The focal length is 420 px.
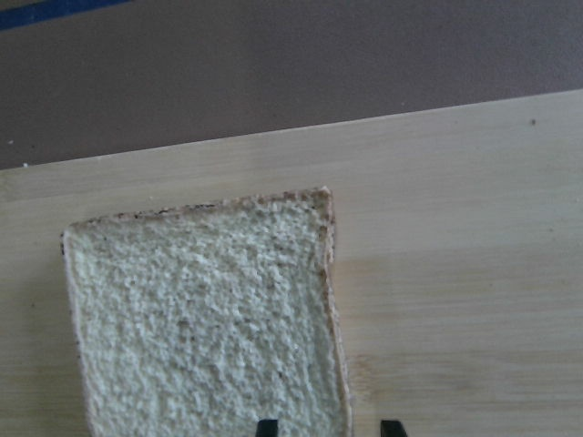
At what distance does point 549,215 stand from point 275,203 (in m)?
0.104

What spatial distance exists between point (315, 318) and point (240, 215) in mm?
52

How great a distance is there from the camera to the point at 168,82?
0.198m

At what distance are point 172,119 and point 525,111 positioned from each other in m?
0.149

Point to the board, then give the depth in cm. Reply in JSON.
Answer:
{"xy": [419, 364], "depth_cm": 16.1}

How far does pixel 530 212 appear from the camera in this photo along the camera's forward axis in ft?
0.517

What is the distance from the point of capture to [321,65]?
0.185 m

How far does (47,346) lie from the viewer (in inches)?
7.51

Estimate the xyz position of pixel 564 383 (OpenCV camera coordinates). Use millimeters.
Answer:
(99, 61, 152)

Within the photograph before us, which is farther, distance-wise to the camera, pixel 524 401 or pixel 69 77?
pixel 69 77

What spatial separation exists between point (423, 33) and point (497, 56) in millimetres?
32

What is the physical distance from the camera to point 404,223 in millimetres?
165

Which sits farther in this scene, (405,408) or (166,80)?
(166,80)

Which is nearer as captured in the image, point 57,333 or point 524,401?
point 524,401

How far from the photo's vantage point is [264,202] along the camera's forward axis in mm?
174

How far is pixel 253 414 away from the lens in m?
0.168

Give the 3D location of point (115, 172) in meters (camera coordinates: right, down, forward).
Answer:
(-0.080, -0.020, 0.190)

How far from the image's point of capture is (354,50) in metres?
0.183
